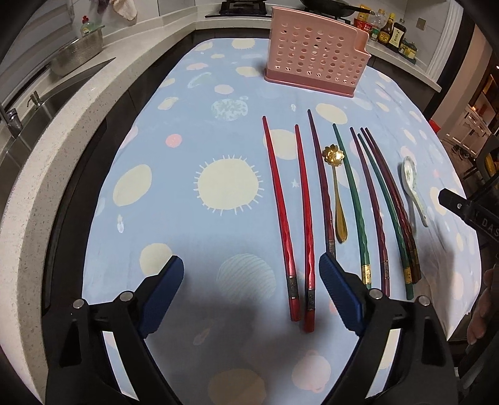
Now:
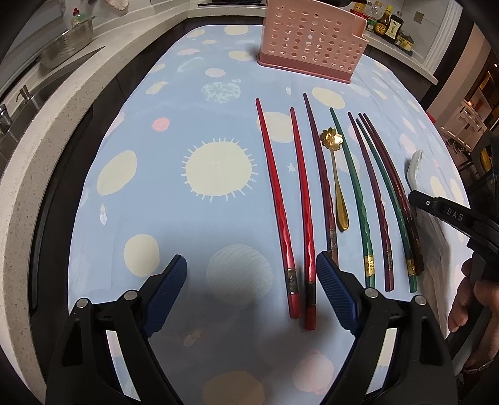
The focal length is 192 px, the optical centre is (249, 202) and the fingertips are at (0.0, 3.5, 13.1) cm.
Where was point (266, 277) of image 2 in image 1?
[269, 283]
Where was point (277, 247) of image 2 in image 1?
[280, 256]
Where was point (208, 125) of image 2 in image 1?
[218, 143]
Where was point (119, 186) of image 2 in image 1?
[136, 198]
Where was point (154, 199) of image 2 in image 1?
[168, 211]
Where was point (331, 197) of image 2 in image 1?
[332, 210]
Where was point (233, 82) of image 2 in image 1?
[241, 99]
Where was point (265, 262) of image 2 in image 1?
[269, 269]
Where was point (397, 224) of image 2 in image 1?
[394, 235]
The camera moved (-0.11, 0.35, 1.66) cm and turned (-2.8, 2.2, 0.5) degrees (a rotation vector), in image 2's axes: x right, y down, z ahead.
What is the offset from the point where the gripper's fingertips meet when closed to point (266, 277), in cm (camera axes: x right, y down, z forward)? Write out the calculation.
In image 1: (269, 283)
Lens distortion: small
Corrected for the turn = (269, 283) rotated by (2.8, -2.2, -0.5) degrees = (262, 272)
Disparity in y = 272 − 277 = -5 px, too small to triangulate
Depth ≈ 13.6 cm
Right of the camera ≈ 1.2 cm
Down from the camera ≈ 5.7 cm
From the fingertips = (right, down, depth) − fingertips = (1.2, 5.7, 13.6) − (0.0, 3.5, 13.1) = (1.2, 2.2, 0.5) cm
Between the fingers? no
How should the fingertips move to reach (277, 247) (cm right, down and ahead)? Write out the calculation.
In image 1: (280, 256)
Lens distortion: small
Corrected for the turn = (280, 256) rotated by (2.8, -2.2, -0.5) degrees = (273, 246)
Disparity in x = 273 − 277 = -4 px, too small to triangulate
Depth ≈ 14.7 cm
Right of the camera = (x − centre x) × depth ÷ focal length = (277 − 249) × 14.7 ÷ 192 = 2.1 cm
Down from the camera = (y − centre y) × depth ÷ focal length = (247 − 202) × 14.7 ÷ 192 = 3.4 cm
From the fingertips = (right, down, depth) − fingertips = (2.1, 3.4, 14.7) − (0.0, 3.5, 13.1) = (2.1, -0.1, 1.6) cm
Between the fingers? no
